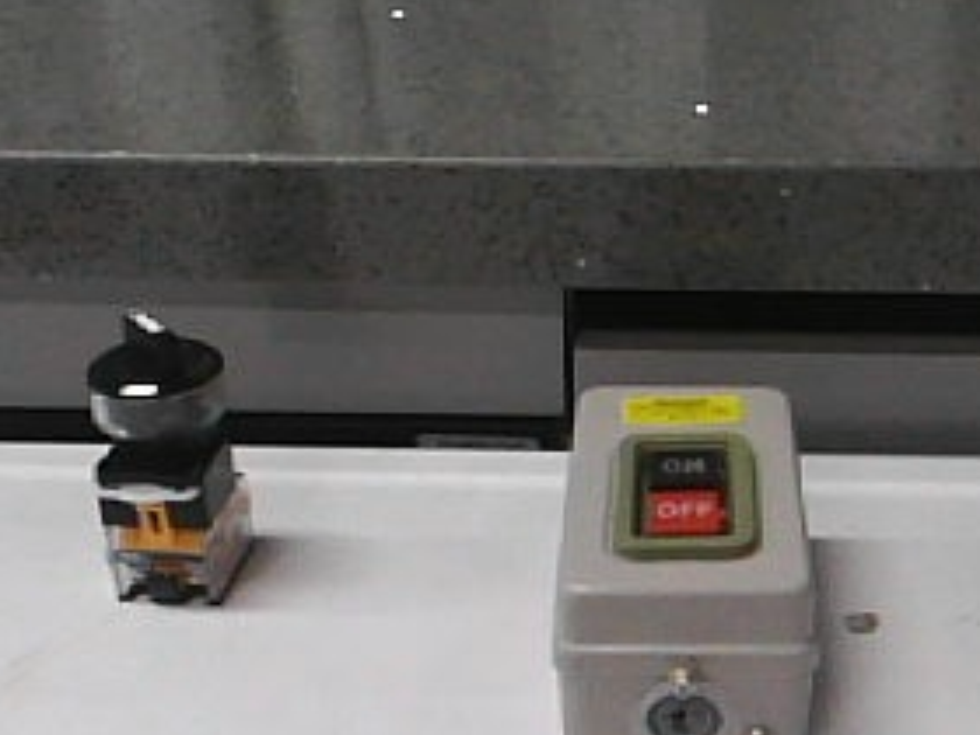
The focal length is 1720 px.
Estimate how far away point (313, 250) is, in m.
0.494
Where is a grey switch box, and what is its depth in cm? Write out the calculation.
Pixel: (691, 589)
Edges: (558, 575), (813, 575)
Apparent span = 813 - 558 = 255 px
Actual span ≈ 5.6 cm
Depth = focal length * actual span / apparent span = 1720 * 5.6 / 255 = 37.8 cm
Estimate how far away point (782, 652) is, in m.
0.375
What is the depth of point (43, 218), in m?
0.496
